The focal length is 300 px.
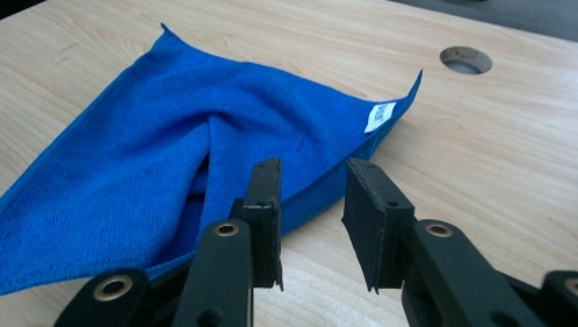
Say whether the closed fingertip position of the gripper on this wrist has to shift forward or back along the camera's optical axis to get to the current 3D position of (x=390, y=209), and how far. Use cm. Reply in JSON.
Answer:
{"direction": "back", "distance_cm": 4.0}

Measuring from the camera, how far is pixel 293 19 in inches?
14.34

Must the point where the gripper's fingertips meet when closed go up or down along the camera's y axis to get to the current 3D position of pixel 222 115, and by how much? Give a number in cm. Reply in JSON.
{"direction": "up", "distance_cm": 4.7}

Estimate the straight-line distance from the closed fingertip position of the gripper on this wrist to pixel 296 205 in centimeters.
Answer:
7.6

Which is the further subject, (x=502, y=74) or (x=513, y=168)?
(x=502, y=74)

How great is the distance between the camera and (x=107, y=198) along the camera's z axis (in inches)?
7.94

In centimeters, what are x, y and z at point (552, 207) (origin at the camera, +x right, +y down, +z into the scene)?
(17.8, 3.0, 19.8)

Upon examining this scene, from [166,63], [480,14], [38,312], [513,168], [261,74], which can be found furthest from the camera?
[480,14]

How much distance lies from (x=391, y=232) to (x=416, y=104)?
22.2 centimetres

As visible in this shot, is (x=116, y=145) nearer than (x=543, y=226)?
No

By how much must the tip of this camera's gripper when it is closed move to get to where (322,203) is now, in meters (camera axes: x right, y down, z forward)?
(0.014, 0.021, 0.086)

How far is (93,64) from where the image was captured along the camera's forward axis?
0.33 metres

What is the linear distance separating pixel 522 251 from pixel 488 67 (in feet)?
0.64

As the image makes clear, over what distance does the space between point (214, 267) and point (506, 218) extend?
0.21m

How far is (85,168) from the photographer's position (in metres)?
0.22

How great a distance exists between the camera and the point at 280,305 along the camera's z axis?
0.17 metres

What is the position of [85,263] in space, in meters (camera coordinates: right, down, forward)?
(-0.116, 0.058, 0.168)

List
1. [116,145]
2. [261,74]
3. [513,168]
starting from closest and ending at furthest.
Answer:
[513,168] → [116,145] → [261,74]

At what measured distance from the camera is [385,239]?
0.07 meters

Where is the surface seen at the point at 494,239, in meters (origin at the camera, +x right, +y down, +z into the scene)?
(0.131, 0.048, 0.187)

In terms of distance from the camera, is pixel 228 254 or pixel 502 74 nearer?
pixel 228 254

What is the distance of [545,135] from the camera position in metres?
0.24

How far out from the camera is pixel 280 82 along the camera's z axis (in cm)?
26.7

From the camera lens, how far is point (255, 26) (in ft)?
1.18

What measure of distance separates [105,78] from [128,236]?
0.21m

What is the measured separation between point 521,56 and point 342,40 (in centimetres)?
18.2

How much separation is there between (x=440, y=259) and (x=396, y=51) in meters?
0.30
